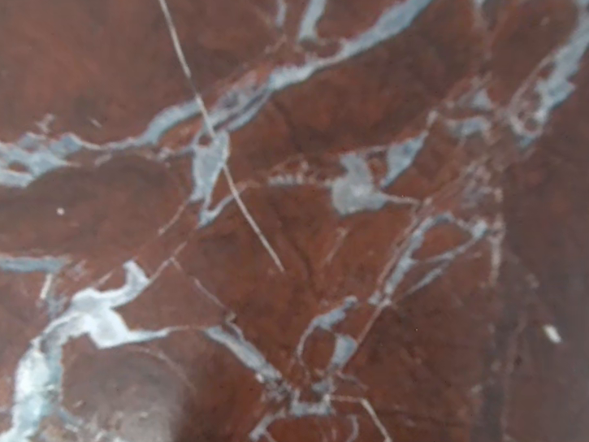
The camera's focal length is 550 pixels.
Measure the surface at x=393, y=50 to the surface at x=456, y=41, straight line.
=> 0.9 cm
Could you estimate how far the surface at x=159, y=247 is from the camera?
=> 8.9 cm
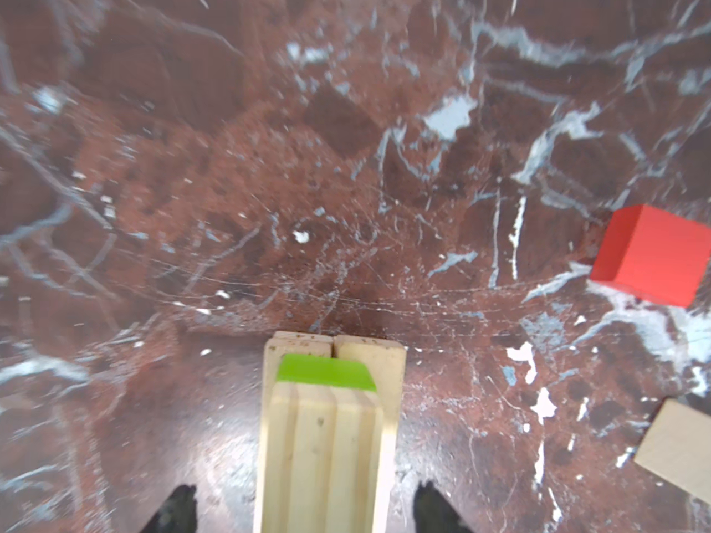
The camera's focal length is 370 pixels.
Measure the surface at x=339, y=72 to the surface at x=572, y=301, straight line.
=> 13.6 cm
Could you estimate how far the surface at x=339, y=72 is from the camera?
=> 16.5 cm
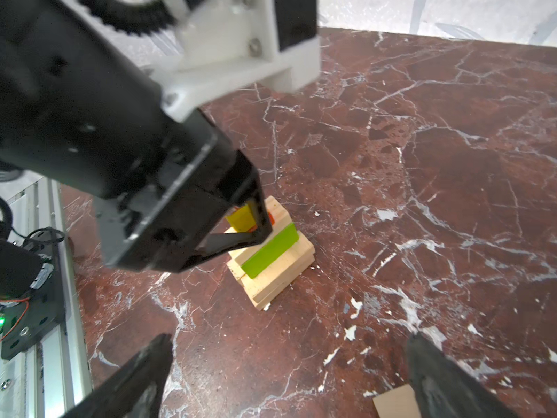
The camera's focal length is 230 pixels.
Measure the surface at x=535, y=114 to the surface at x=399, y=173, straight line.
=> 17.8 cm
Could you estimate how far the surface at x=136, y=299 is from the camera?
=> 29.3 cm
